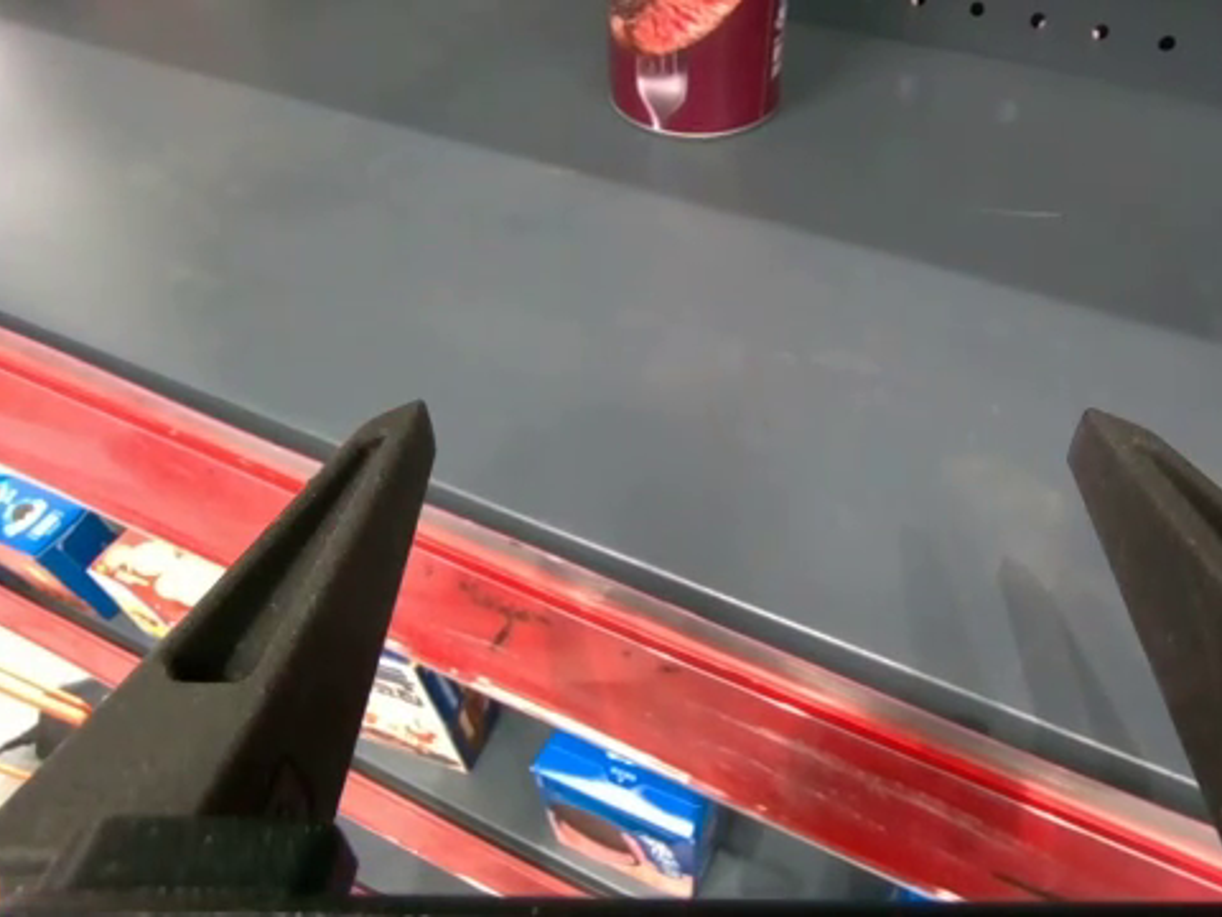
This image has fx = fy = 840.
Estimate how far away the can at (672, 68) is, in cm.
27.5
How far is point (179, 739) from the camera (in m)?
0.068
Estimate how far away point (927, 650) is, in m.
0.156
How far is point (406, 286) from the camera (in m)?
0.223
